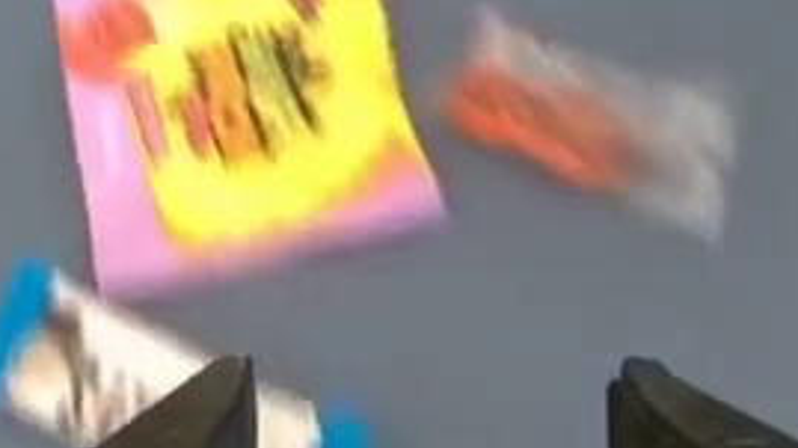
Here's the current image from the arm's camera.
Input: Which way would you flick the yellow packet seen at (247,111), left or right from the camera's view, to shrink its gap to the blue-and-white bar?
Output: Left.
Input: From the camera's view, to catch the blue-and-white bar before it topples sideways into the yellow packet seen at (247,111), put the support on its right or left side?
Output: Right.
